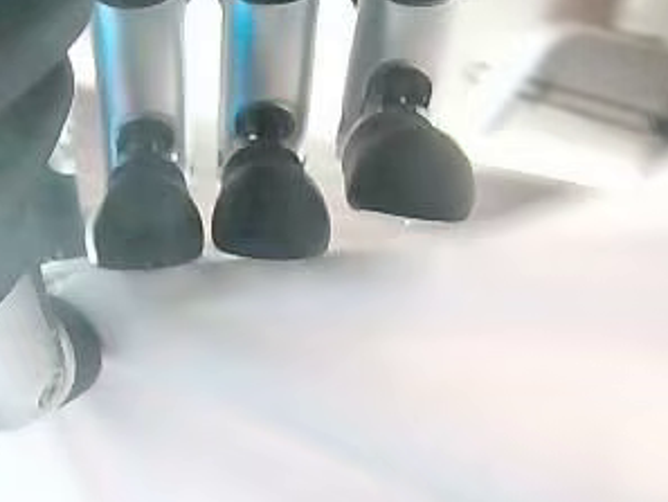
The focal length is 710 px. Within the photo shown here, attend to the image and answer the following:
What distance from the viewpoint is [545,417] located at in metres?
0.145

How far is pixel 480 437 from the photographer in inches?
5.64

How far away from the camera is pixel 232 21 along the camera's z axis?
5.27 inches

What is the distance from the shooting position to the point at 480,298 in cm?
15.1

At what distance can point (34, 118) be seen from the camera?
2.75 inches

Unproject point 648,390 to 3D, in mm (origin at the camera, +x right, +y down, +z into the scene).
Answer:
(56, 26, 147)

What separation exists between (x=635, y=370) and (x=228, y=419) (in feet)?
0.252

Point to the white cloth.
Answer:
(509, 440)

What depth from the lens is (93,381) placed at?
13.1cm

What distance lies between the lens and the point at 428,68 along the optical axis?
0.480 feet

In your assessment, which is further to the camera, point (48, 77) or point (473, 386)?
point (473, 386)

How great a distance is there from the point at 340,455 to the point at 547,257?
0.057m

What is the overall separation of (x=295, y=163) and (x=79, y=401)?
67 mm

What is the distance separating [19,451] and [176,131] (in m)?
0.075

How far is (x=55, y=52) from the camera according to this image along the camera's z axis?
6.4cm

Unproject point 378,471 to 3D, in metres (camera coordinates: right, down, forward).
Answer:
(0.008, 0.043, 0.142)

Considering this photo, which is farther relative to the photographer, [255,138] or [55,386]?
[255,138]
